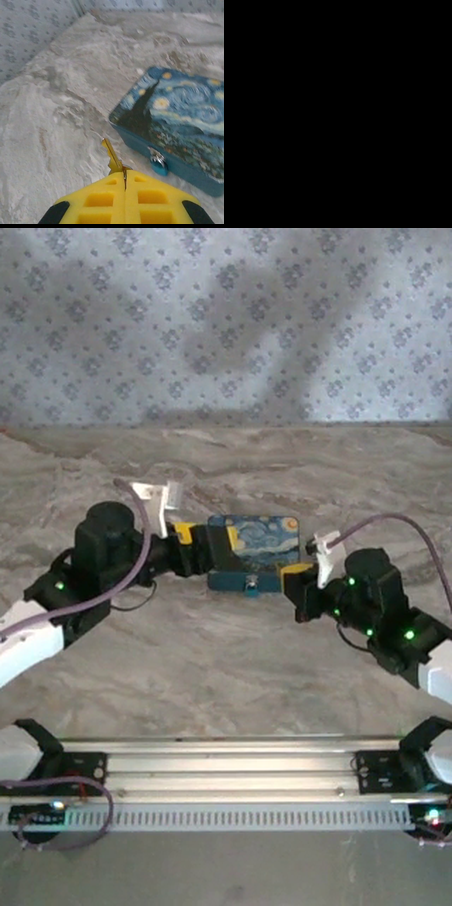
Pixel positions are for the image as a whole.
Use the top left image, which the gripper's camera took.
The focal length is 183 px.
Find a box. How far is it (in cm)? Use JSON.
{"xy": [192, 117], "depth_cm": 22.7}
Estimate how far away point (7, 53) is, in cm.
64.4
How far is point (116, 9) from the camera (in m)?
0.68
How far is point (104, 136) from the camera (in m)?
0.35
